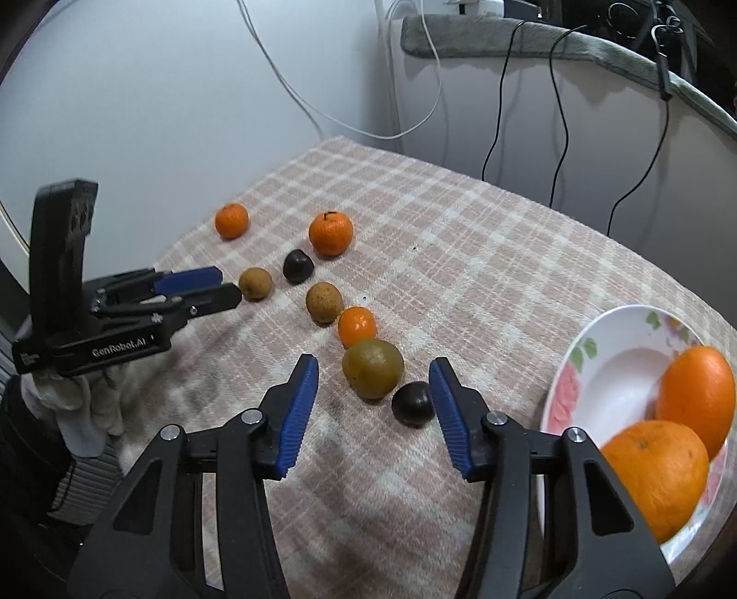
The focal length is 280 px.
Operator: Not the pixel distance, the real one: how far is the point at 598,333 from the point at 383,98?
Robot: The segment joining the point at 598,333 and the point at 383,98 has a length of 51.9 centimetres.
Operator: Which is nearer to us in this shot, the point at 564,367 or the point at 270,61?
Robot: The point at 564,367 and the point at 270,61 differ in depth, and the closer of them is the point at 564,367.
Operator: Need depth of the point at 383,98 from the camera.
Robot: The point at 383,98 sits 44.9 centimetres from the camera.
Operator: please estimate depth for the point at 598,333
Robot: The camera sees the point at 598,333 at a depth of 12.3 centimetres.
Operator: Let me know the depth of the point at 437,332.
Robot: The point at 437,332 lies at roughly 17.8 centimetres from the camera.
